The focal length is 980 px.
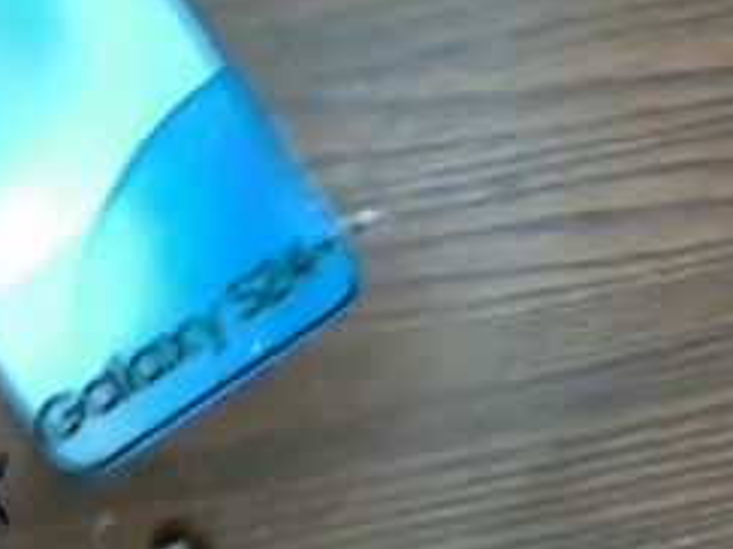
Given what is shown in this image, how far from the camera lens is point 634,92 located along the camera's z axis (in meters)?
0.224

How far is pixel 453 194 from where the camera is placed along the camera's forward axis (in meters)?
0.222

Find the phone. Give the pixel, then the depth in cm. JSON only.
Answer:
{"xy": [1, 79], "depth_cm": 21.0}

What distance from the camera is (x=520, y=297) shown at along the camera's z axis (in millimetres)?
222

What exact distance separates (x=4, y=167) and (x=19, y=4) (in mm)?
34

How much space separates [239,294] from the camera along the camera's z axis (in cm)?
21.1

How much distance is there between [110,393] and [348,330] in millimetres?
51

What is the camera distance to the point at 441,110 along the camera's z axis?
0.222m

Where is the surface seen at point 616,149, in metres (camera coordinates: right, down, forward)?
(0.059, -0.029, 0.224)

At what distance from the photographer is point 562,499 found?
0.222 metres

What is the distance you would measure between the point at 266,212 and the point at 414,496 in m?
0.070

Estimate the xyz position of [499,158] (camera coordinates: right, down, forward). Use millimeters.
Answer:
(31, -27, 222)

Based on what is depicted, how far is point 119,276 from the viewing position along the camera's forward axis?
210 millimetres

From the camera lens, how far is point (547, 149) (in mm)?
223
